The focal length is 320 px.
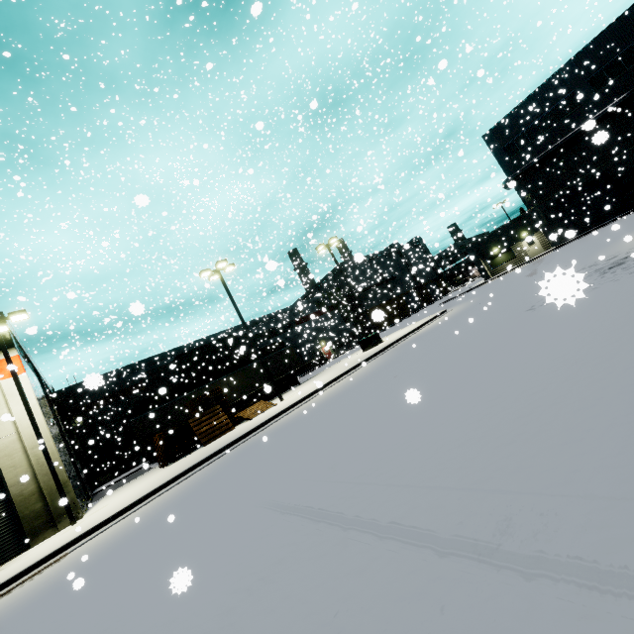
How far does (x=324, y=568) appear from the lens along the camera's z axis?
2998mm

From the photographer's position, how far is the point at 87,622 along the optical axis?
175 inches

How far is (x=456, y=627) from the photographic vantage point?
73.9 inches

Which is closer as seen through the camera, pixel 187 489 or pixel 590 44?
pixel 187 489

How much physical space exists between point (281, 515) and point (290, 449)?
361 centimetres

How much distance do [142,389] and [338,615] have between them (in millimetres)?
41300

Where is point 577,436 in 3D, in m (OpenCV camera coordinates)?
(2.45, 1.12, 2.99)

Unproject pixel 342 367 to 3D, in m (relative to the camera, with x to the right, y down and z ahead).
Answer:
(1.81, 3.58, 22.69)

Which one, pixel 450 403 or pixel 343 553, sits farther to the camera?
pixel 450 403

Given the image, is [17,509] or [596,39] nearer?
[17,509]

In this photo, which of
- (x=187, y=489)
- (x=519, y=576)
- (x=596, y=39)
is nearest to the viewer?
(x=519, y=576)

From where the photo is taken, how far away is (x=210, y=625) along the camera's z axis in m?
3.02

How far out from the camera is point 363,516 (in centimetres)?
350

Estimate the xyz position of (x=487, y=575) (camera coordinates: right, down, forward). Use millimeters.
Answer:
(1131, 1708, 2098)

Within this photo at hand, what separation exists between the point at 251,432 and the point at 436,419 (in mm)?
10874

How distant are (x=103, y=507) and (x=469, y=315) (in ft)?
63.9

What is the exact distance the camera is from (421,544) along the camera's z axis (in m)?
2.66

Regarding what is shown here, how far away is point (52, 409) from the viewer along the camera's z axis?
24078 millimetres

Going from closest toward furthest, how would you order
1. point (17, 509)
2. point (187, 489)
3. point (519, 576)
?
point (519, 576)
point (187, 489)
point (17, 509)

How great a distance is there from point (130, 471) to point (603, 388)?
39.2m

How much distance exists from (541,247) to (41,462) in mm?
45910

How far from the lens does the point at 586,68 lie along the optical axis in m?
29.1

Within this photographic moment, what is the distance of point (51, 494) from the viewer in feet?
47.8
